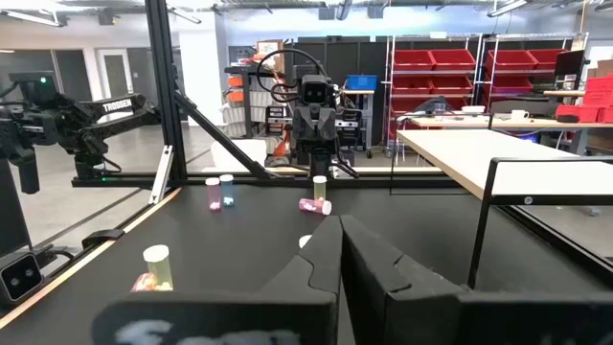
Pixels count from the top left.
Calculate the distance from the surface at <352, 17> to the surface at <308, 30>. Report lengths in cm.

70 cm

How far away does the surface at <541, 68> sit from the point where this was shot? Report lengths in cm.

408 cm

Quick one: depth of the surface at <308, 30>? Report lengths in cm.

484 cm

